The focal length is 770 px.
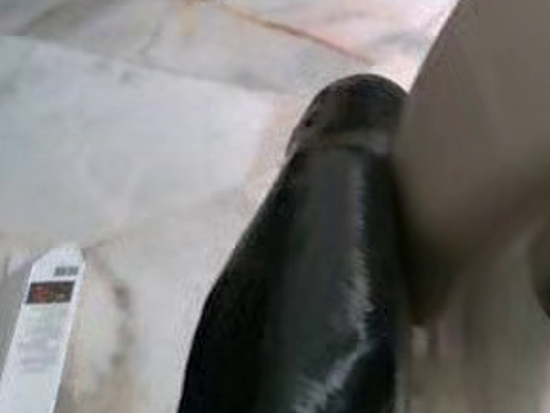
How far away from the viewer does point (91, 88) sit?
3.523 feet

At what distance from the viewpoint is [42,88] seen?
3.549 ft

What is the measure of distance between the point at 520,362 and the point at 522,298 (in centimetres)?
1.3

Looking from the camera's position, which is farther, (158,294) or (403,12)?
(403,12)

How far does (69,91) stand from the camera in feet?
3.520

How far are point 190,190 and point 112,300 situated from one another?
6.25 inches

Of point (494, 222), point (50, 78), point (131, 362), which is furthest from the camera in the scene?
point (50, 78)

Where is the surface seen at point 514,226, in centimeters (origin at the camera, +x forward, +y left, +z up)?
(6.1, -2.0, -0.2)

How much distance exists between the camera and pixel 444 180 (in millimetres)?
63

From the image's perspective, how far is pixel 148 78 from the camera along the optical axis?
1074mm

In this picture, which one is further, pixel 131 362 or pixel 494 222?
pixel 131 362

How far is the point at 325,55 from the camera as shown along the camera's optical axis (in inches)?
42.10

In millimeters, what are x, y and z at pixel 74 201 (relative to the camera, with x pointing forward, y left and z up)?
(972, 237, 8)

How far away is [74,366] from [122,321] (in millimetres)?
64

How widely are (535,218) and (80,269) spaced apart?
861 millimetres

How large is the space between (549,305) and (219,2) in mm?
1129

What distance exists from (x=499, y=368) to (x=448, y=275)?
0.019m

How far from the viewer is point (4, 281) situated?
0.918 meters

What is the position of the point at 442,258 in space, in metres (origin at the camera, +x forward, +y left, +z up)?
(0.065, -0.014, -0.004)

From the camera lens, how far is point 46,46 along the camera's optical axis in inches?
44.34

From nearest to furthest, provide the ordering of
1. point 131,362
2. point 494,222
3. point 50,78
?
point 494,222 < point 131,362 < point 50,78

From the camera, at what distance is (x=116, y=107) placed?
1.050m
